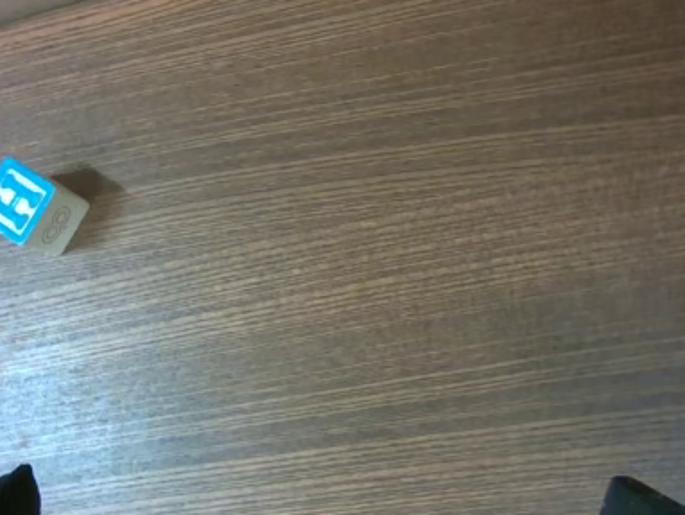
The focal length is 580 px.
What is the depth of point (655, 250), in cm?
24.3
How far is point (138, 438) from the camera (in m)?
0.265
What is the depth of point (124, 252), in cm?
27.5
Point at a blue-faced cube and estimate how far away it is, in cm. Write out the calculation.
Position in the image: (31, 210)
Edge pixels: (12, 241), (48, 179)
Span in the image = sqrt((48 - 12)**2 + (241 - 179)**2) = 72 px
True span ~ 3.1 cm
Distance from the camera = focal length * true span / span in the image = 580 * 3.1 / 72 = 25.0 cm
